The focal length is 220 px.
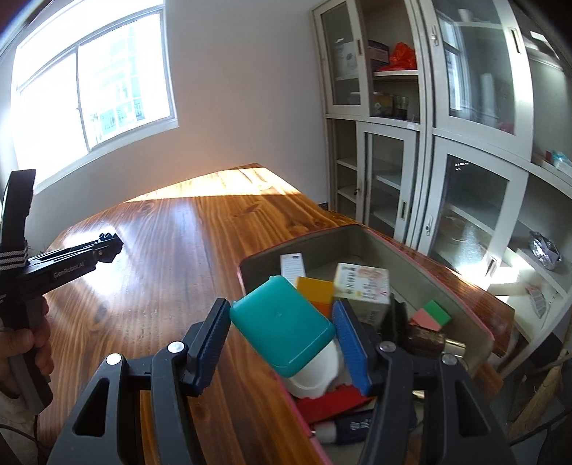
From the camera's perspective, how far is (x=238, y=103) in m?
1.198

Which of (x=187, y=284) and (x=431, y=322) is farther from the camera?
(x=187, y=284)

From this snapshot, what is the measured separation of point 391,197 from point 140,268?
4.013 feet

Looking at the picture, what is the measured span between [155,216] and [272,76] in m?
1.175

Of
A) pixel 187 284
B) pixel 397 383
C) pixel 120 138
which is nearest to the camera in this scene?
pixel 397 383

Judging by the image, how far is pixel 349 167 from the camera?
1452 millimetres

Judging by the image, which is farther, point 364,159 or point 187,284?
point 364,159

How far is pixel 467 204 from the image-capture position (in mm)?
702

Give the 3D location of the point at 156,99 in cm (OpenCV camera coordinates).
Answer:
(-81.0, -85.9, 106.8)

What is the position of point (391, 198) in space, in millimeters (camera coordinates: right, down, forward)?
(601, -200, 1179)

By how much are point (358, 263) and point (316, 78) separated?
4.801ft

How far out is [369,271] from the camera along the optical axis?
19.6 centimetres

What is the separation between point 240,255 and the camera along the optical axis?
1.176 feet

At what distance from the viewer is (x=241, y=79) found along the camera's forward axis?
1128 mm

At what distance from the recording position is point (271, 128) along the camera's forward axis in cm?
134.0

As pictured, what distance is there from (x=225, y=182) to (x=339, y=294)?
632 millimetres

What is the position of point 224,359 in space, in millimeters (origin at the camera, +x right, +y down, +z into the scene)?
(-65, 133, 203)

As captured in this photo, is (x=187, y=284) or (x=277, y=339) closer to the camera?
(x=277, y=339)

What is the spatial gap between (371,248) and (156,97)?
58.88 inches

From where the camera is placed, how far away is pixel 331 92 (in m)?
1.242

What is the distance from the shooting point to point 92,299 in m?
0.283

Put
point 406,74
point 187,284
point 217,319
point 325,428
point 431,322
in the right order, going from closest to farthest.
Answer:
1. point 217,319
2. point 325,428
3. point 431,322
4. point 187,284
5. point 406,74

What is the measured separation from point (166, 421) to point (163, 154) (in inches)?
56.49
